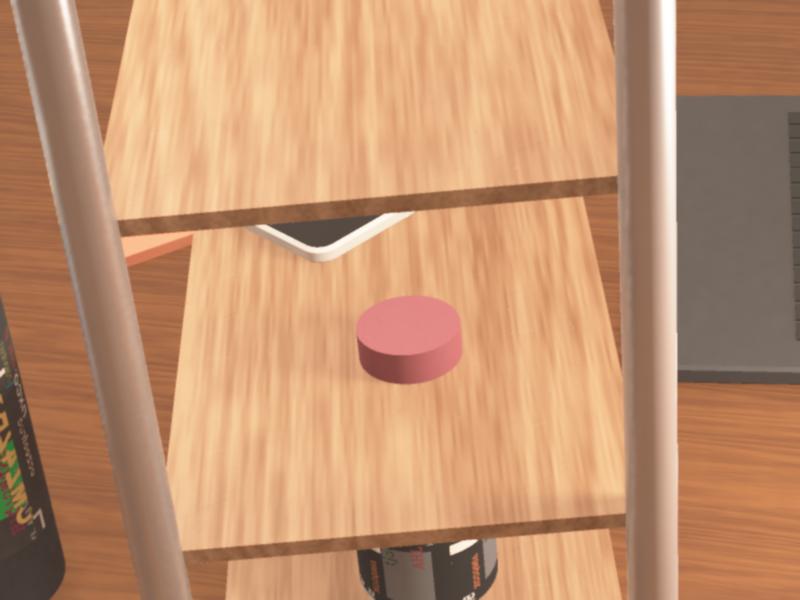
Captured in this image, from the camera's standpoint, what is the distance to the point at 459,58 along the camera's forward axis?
0.72 m

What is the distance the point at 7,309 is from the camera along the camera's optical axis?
116.9 centimetres

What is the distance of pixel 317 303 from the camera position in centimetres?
86.2

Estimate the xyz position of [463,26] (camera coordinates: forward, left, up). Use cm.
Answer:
(74.7, -2.5, 10.8)

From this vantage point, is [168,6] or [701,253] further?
[701,253]

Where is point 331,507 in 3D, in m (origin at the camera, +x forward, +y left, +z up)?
(0.741, 0.027, -0.081)

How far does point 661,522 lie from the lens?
71.4 cm

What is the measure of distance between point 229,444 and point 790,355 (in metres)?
0.39

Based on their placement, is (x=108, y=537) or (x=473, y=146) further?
(x=108, y=537)

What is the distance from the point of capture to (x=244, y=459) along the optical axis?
771 millimetres

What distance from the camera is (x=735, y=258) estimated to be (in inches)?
44.31

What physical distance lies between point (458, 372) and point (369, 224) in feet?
0.40

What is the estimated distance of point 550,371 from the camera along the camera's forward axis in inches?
31.64

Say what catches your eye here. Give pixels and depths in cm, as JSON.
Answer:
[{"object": "cap", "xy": [409, 339], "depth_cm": 80.5}]

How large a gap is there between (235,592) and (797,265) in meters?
0.40

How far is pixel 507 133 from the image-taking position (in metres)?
0.67

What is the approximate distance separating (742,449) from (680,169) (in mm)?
275

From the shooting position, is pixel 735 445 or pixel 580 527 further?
pixel 735 445
